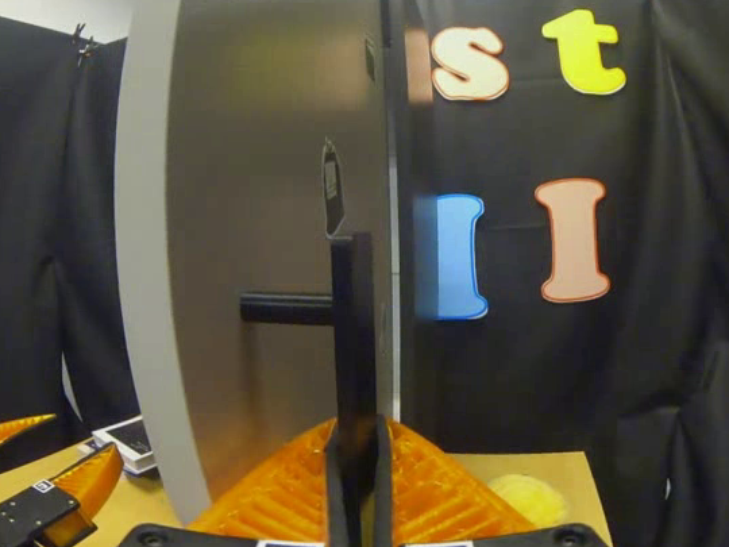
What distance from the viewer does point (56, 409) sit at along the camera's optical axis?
3.150ft

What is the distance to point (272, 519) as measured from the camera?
0.086 metres

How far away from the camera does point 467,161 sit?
81.7cm

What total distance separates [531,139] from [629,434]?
0.750 metres

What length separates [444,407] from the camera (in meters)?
0.843

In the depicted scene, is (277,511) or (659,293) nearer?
(277,511)

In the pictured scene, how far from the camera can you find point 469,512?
0.087 metres

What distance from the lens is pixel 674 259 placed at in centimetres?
72.1

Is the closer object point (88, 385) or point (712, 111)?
point (712, 111)

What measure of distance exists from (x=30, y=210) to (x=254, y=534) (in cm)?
125.1

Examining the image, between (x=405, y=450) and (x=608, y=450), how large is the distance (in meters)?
0.917

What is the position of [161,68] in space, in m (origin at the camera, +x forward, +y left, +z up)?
(0.088, 0.051, 0.057)

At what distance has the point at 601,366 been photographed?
77.7cm

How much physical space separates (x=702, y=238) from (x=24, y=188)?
1653 millimetres

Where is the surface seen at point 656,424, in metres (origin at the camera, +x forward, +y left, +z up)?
(0.723, -0.627, -0.386)

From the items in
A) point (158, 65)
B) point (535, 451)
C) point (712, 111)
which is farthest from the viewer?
point (535, 451)

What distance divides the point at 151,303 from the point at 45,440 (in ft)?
4.554

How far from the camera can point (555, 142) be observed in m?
0.782

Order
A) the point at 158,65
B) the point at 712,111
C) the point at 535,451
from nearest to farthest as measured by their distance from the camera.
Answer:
the point at 158,65, the point at 712,111, the point at 535,451

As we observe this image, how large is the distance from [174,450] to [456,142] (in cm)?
83.5

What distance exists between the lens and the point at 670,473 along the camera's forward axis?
2.177ft

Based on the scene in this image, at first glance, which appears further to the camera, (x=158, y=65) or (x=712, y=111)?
(x=712, y=111)

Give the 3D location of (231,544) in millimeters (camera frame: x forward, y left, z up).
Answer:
(66, 25, -61)
